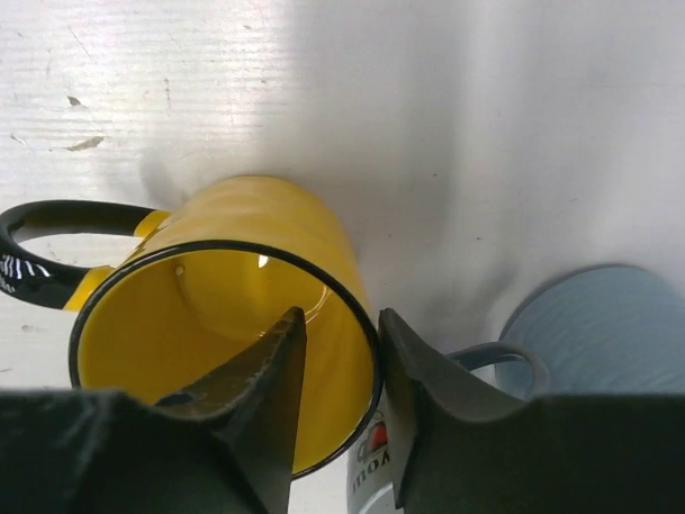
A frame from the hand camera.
(1) Relative to the spot at (x=41, y=298), how far back does the spot at (x=403, y=30) sit (centimetres)? Answer in JSON.
Solution: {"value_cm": 5}
(2) Find out if the spot at (x=3, y=107) is farther than 10 cm from the camera
Answer in JSON.
Solution: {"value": true}
(3) Verify: the spot at (x=282, y=411) has smaller depth from the camera than the spot at (x=173, y=91). Answer in JSON.
Solution: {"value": true}
(4) How distant is the spot at (x=60, y=185) from the spot at (x=403, y=30) (centimetres)? Answer in JSON.
Solution: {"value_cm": 15}
(5) The spot at (x=60, y=185) is how far from the camera (centimetres)? Answer in JSON.
Solution: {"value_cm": 18}
(6) what's the real distance the spot at (x=173, y=91) to the spot at (x=41, y=298)
I need it in centimetres. Answer in JSON.
Solution: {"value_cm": 9}
